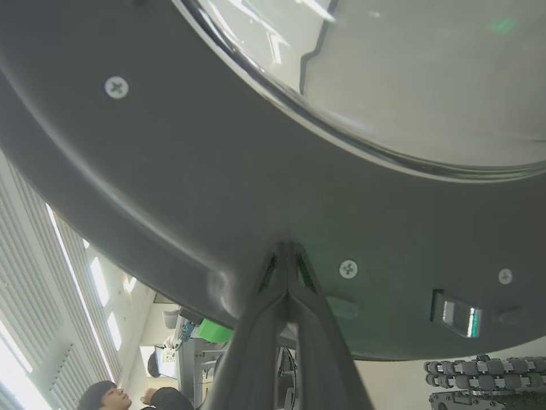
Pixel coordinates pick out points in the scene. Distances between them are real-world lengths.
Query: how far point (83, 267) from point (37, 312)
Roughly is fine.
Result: 0.6 meters
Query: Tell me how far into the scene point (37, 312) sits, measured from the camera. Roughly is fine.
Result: 2.5 meters
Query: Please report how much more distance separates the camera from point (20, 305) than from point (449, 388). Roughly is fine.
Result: 1.9 meters
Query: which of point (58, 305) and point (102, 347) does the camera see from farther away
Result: point (102, 347)
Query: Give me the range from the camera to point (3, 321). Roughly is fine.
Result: 2.1 meters
